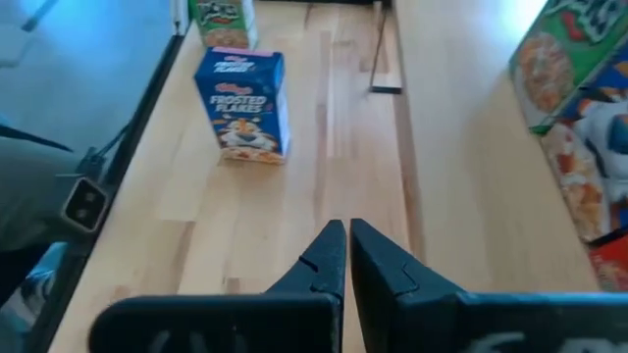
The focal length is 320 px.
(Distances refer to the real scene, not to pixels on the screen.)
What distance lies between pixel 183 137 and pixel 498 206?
1.145 ft

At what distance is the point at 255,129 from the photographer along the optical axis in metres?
0.324

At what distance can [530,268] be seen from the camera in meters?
0.162

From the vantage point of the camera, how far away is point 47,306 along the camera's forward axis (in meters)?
0.285

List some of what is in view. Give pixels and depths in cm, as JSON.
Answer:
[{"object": "blue box", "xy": [241, 103], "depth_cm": 29.5}]

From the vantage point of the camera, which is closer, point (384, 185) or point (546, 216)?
point (546, 216)

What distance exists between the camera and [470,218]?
0.579 ft

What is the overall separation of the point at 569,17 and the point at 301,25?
0.418 meters

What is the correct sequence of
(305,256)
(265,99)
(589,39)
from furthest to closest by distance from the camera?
(265,99) → (589,39) → (305,256)

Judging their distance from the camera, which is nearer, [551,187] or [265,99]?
[551,187]

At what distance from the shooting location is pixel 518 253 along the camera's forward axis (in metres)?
0.166

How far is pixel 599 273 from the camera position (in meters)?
0.156

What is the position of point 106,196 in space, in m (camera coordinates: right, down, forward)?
(-0.223, 0.020, 0.330)

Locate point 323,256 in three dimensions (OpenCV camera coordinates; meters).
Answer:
(0.001, 0.019, 0.075)

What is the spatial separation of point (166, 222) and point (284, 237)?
125mm

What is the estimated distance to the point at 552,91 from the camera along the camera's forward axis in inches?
7.48

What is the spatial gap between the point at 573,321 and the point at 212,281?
0.999ft

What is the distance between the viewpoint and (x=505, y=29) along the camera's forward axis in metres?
0.270
